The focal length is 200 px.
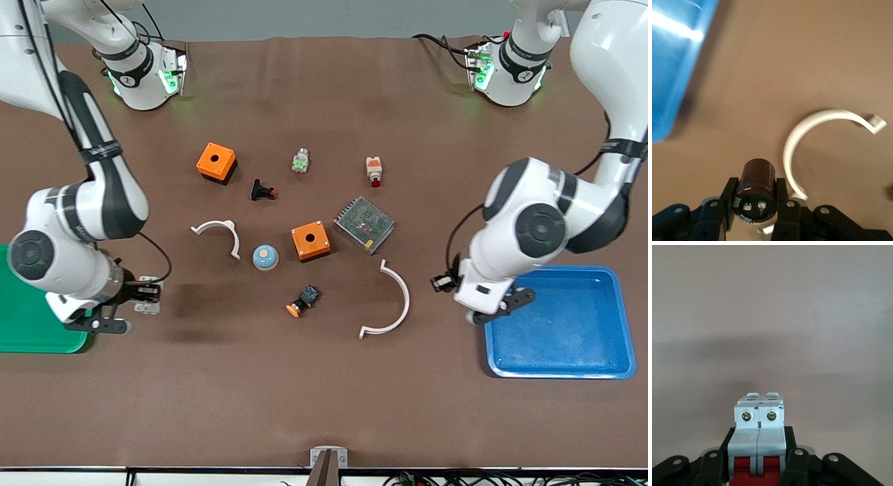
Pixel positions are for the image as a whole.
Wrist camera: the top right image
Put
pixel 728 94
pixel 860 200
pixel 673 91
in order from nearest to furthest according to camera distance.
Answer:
pixel 673 91 → pixel 728 94 → pixel 860 200

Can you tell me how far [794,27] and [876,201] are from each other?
33.6 centimetres

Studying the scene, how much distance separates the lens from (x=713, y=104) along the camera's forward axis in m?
0.301

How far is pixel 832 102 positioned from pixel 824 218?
0.759ft

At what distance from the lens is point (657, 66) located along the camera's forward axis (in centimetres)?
28.3

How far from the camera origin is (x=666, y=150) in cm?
31.4

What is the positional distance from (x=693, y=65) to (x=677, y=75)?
3.0 cm

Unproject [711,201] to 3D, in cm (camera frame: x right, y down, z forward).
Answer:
(-3.8, 5.0, 11.9)

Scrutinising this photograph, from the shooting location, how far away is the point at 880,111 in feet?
1.042

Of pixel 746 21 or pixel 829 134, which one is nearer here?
pixel 746 21

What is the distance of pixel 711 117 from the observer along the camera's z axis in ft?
1.003

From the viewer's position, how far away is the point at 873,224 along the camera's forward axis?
0.371 metres

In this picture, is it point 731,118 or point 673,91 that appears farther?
point 731,118

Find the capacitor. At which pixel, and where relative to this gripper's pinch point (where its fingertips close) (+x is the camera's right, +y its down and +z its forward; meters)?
(756,191), offset (0.002, -0.016, -0.032)

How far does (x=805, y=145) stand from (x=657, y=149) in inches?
9.61

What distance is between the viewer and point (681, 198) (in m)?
0.337

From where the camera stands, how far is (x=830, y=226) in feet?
0.318

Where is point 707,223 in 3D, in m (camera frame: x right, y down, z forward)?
(-0.031, 0.049, 0.092)
